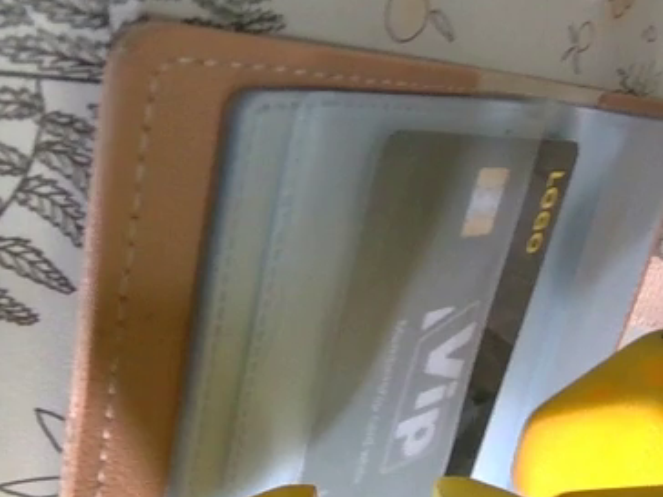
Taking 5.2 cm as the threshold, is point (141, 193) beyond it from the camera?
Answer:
Yep
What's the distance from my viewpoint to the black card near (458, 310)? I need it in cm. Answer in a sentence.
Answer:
I'd say 12.0 cm.
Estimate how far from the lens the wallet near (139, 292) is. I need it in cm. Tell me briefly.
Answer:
Somewhere near 7.6 cm.
